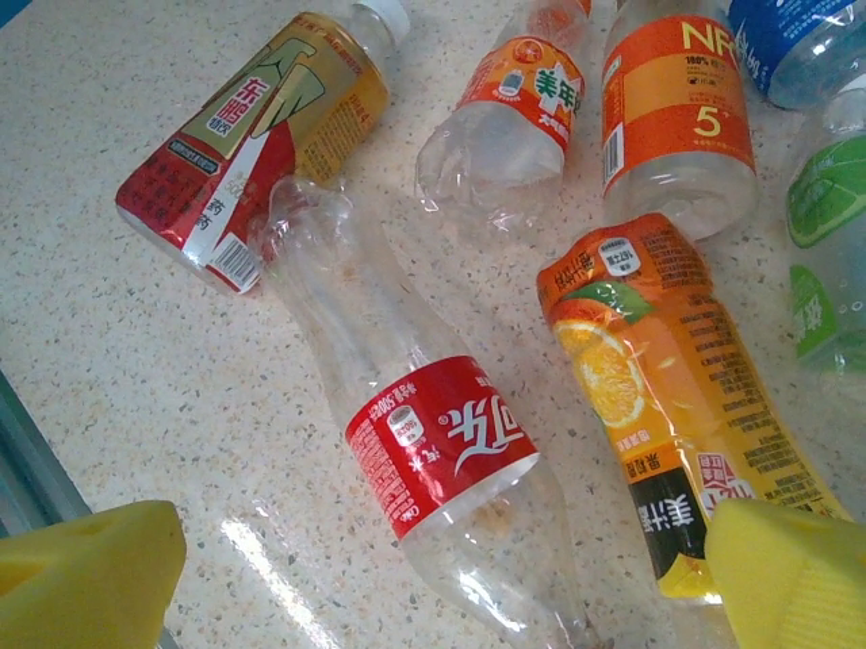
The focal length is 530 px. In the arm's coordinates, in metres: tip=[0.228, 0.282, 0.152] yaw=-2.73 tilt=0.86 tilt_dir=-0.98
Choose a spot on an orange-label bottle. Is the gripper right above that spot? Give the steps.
Orange-label bottle: at (671, 84)
Going straight down, the gripper lands at: (500, 534)
Error right in the picture ~ 0.080 m
Error up in the picture ~ 0.165 m
Picture right, in the arm's axes = (cos(yaw), sin(yaw)) = (cos(-2.73), sin(-2.73)) = (-0.916, -0.400)
Picture up, in the arm's axes = (-sin(yaw), cos(yaw)) = (0.400, -0.916)
Move = error right * picture right + error up * picture up = 0.080 * (-0.916, -0.400) + 0.165 * (0.400, -0.916) = (-0.007, -0.183) m
Target = tip + move = (0.228, 0.282) + (-0.007, -0.183) = (0.221, 0.099) m
Length of the move = sqrt((-0.007)**2 + (-0.183)**2) = 0.183 m
Lined up (within 0.02 m)? 0.183 >= 0.02, so no
